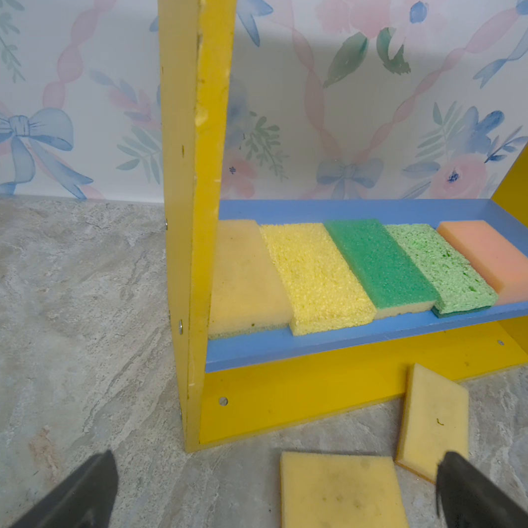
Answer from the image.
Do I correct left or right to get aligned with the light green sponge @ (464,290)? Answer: right
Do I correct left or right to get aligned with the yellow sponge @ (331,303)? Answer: right
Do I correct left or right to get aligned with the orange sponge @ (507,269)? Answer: right
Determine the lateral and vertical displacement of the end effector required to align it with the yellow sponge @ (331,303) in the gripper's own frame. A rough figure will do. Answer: right: 5 cm and down: 5 cm
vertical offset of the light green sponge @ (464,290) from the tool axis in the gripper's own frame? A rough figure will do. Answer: down: 6 cm
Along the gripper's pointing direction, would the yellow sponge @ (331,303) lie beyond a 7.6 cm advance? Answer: yes
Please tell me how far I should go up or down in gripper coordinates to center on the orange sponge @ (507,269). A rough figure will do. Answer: down: 6 cm
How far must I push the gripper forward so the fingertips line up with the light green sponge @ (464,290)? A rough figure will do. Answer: 22 cm
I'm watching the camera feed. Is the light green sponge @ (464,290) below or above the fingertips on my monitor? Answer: above
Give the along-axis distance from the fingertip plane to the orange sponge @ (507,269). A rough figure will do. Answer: 24 cm
